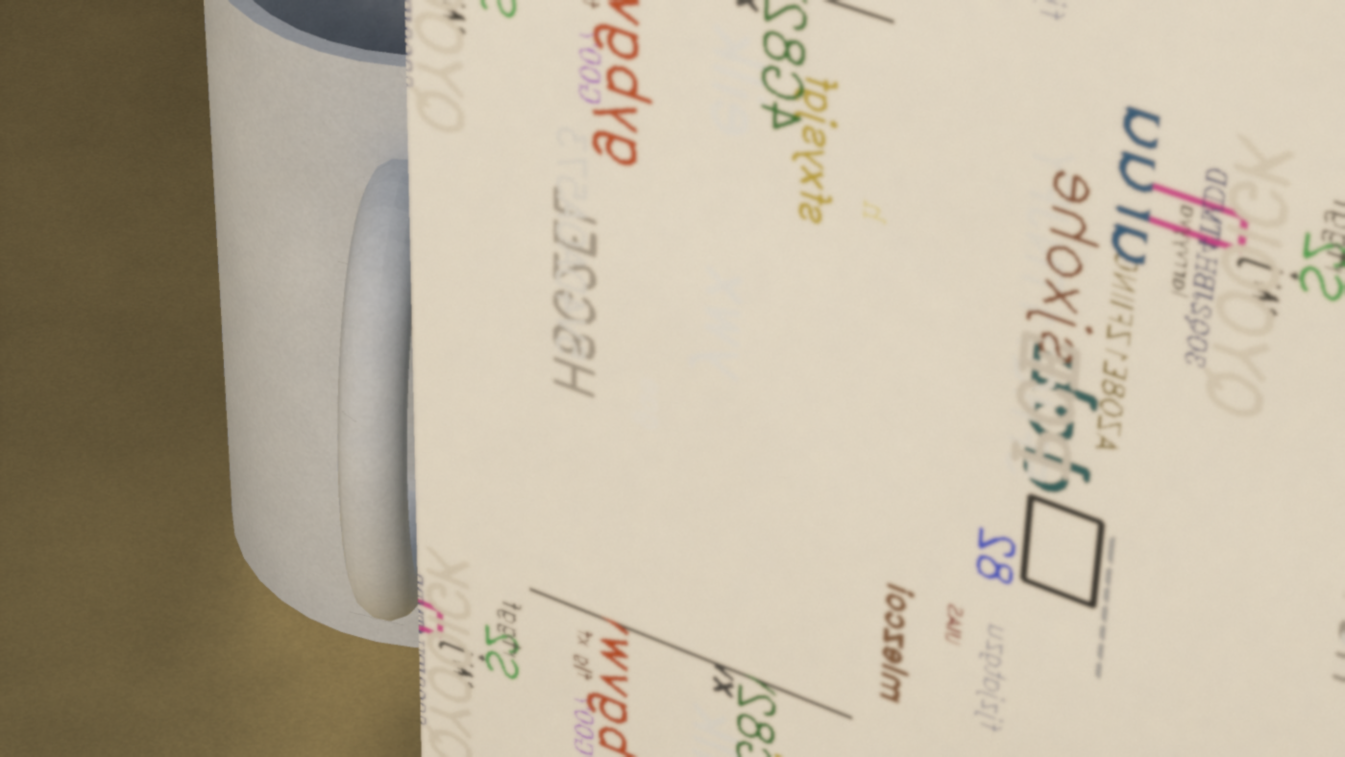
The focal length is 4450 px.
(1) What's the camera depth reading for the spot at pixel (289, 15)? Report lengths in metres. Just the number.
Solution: 0.699
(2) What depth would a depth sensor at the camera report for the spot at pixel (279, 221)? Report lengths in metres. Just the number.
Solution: 0.665
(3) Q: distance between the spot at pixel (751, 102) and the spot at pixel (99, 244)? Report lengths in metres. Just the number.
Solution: 0.399
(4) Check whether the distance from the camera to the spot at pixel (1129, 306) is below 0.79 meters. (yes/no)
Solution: Yes.
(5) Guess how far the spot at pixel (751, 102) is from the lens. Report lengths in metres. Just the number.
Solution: 0.405
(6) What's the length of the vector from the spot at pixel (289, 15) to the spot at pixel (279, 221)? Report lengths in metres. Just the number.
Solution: 0.048
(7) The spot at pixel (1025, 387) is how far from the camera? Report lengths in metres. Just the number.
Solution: 0.407
